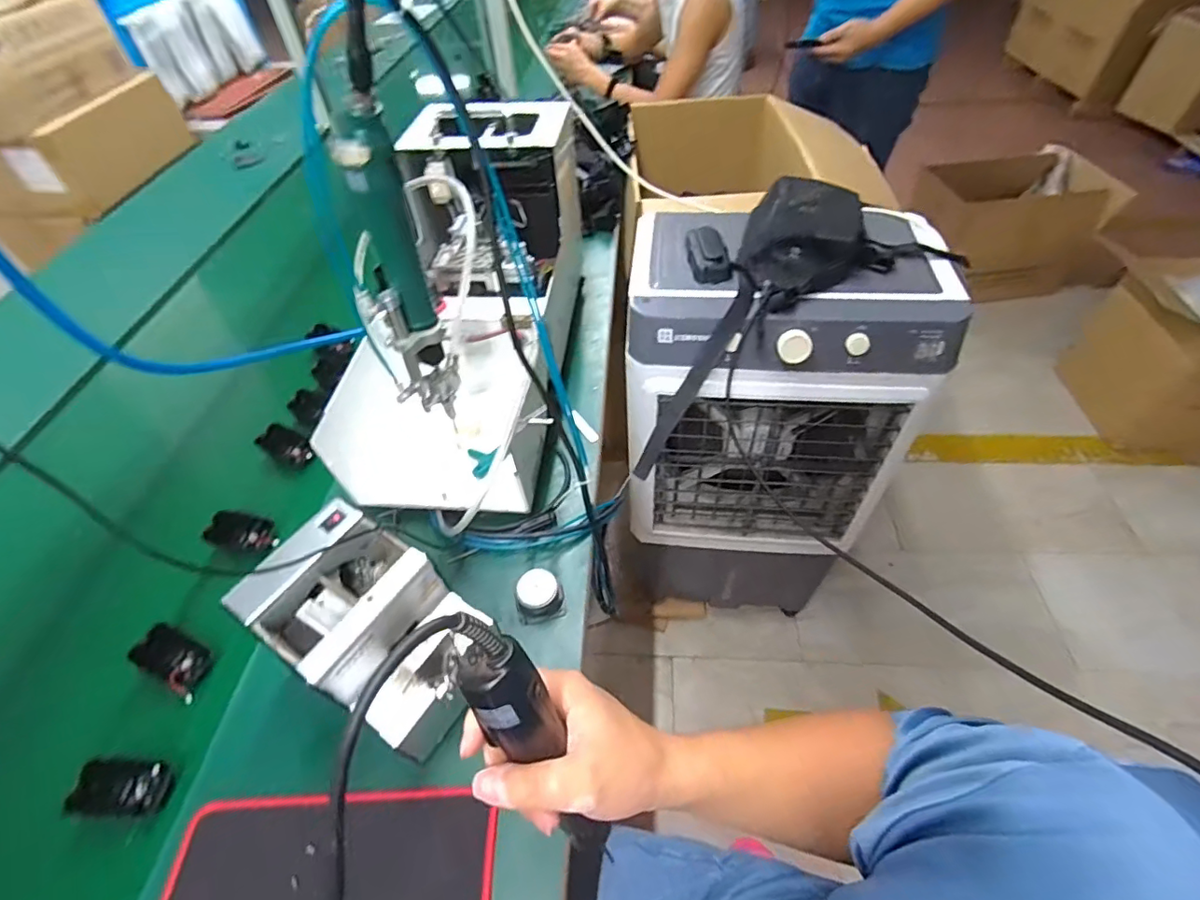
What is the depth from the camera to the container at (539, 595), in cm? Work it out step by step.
Edge pixels: (538, 567), (538, 622)
Physical size across the view ≈ 5.9 cm
Apparent size = 622 − 567 = 55 px
Focal length ≈ 540 px
Depth = focal length × physical size ÷ apparent size = 540 × 5.9 ÷ 55 = 57.9 cm
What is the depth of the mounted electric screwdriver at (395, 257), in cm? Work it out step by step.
Edge pixels: (354, 96), (452, 420)
Physical size across the view ≈ 29.9 cm
Apparent size = √((452 − 354)² + (420 − 96)²) = 338 px
Depth = focal length × physical size ÷ apparent size = 540 × 29.9 ÷ 338 = 47.8 cm
